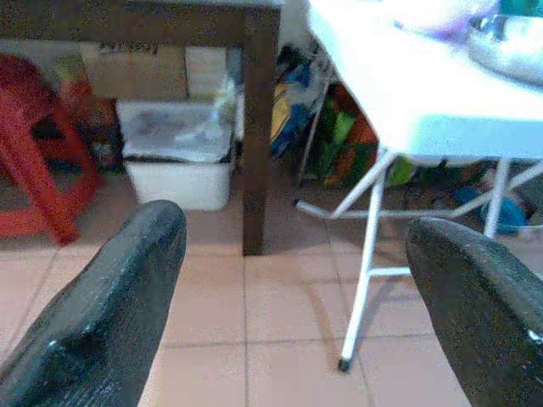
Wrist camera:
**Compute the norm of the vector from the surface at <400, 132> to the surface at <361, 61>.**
Somewhere around 12.7 centimeters.

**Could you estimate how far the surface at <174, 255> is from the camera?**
Looks like 9.0 centimeters.

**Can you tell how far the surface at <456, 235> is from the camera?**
Around 8.2 centimeters.

